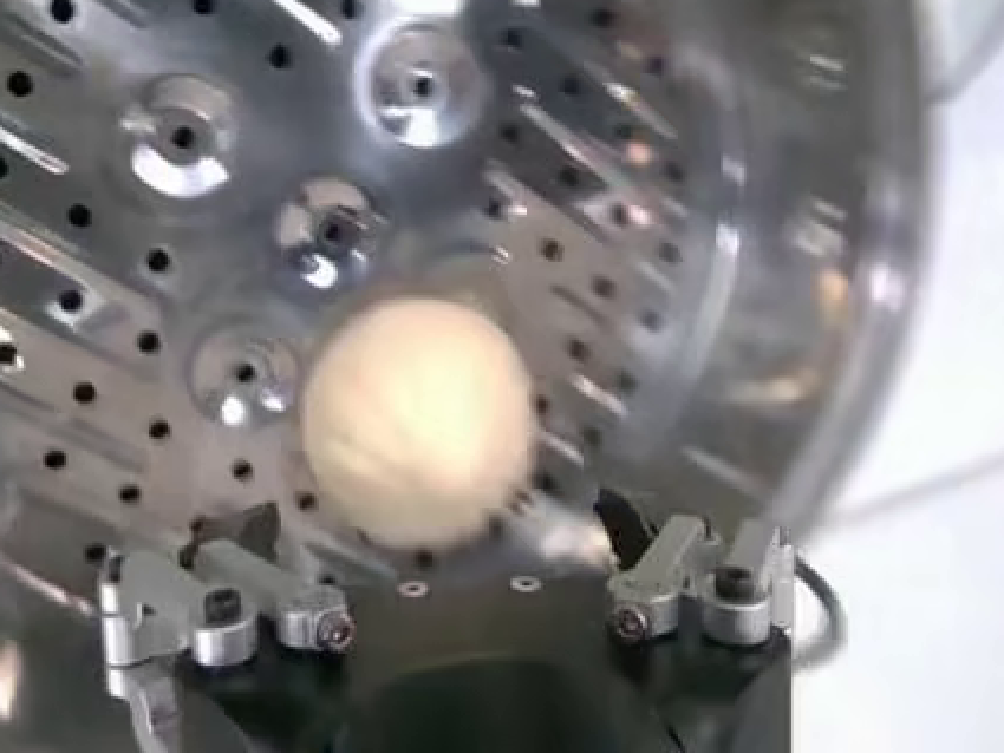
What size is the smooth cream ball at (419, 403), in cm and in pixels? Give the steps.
True span ≈ 7.4 cm
Edges: (419, 298), (419, 548)
Apparent span = 548 − 298 = 250 px
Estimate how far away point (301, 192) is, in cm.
23.5
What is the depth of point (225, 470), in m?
0.251
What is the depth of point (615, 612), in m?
0.149
